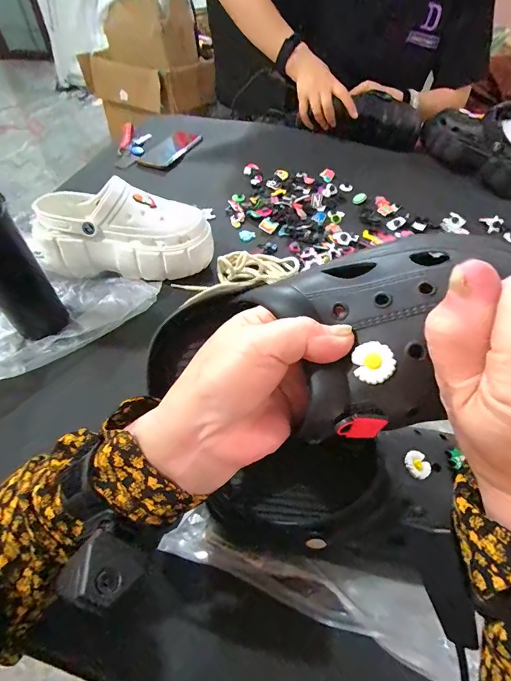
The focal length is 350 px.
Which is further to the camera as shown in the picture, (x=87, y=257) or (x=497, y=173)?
(x=497, y=173)

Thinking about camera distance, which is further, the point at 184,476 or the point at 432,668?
the point at 432,668

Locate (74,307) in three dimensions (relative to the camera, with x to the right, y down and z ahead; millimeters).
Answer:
(-255, -46, 497)

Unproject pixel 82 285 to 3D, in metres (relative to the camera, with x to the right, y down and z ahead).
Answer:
(-0.253, -0.080, 0.519)

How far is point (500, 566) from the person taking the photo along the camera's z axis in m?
0.159

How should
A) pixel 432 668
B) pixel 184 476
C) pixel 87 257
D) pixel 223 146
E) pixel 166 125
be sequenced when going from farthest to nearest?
1. pixel 166 125
2. pixel 223 146
3. pixel 87 257
4. pixel 432 668
5. pixel 184 476

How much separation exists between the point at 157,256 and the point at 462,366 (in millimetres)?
445

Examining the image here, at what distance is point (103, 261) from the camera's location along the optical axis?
519 millimetres

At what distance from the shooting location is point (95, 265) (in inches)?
20.62

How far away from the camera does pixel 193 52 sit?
2.011m

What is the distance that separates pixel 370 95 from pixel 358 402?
0.757 meters

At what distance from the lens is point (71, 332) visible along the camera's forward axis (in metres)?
0.460

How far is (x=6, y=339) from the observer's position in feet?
1.509

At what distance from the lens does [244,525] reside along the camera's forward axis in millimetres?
308

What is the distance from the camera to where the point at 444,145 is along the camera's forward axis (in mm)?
702

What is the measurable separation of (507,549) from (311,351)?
12.2 cm

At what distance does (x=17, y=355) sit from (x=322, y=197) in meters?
0.561

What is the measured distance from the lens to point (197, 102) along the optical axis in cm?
216.0

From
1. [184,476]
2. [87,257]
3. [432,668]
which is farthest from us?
[87,257]

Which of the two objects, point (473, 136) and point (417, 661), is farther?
point (473, 136)

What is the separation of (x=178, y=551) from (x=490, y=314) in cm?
30.2

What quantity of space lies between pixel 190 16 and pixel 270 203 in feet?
6.838

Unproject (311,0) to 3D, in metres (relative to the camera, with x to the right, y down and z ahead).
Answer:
(0.124, -0.749, 0.780)
